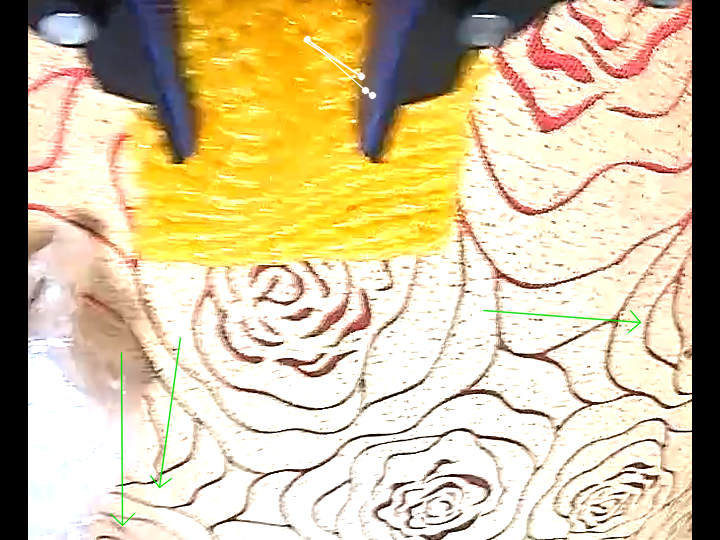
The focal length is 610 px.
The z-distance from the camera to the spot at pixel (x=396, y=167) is 14 cm.
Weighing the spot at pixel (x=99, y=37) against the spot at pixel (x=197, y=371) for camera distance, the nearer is the spot at pixel (x=99, y=37).
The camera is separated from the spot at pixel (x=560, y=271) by 18 cm.
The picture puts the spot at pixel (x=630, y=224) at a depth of 17 cm.
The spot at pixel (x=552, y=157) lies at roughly 15 cm from the camera.
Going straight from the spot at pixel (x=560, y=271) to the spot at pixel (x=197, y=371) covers 12 cm.
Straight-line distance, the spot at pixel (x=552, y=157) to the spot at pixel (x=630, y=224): 4 cm.
